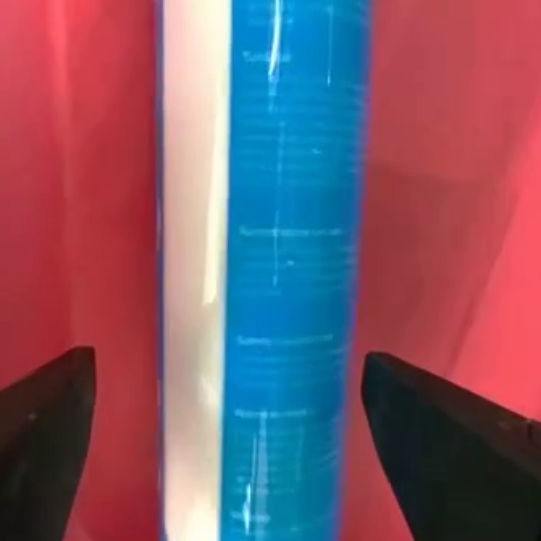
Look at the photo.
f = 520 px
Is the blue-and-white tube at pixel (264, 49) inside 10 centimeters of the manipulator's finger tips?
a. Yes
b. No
a
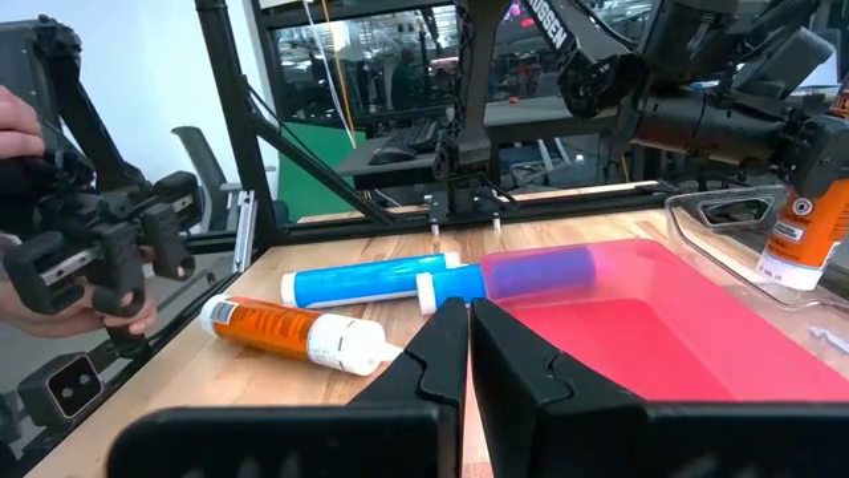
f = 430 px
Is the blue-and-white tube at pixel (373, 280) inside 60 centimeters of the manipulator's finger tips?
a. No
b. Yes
b
